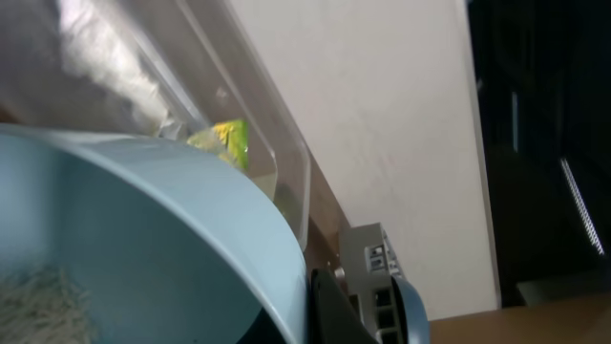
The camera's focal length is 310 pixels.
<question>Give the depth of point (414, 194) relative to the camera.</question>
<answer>792mm</answer>
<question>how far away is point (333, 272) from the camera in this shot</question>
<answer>591mm</answer>
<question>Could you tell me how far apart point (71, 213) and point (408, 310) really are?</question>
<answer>535mm</answer>
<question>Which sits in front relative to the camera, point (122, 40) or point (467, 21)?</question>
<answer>Point (122, 40)</answer>
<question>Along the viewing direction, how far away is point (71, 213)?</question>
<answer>109mm</answer>
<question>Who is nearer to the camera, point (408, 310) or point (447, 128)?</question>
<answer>Point (408, 310)</answer>
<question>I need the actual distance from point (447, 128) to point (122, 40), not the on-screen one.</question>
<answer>627mm</answer>
